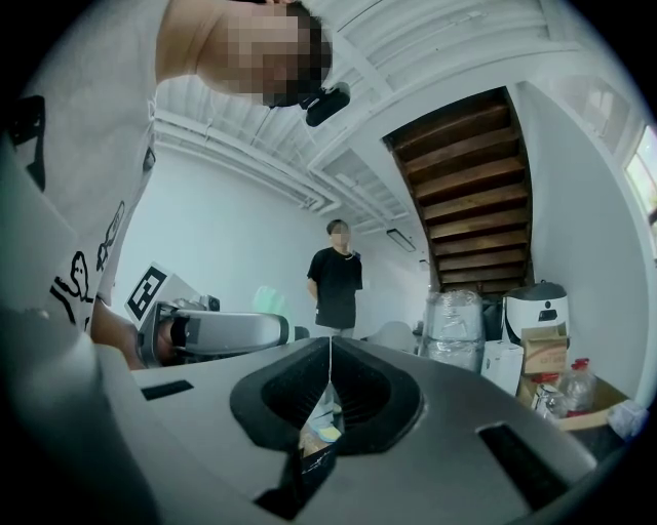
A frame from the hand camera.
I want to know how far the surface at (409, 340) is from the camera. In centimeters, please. Approx. 126.7 cm.
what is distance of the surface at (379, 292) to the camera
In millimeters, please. Approx. 3184 mm.
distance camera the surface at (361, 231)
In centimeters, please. Approx. 302.9 cm.
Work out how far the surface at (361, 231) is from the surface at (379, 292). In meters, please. Approx. 1.347 m.
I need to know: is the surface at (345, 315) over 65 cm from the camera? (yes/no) Yes.
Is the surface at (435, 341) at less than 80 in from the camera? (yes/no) Yes.
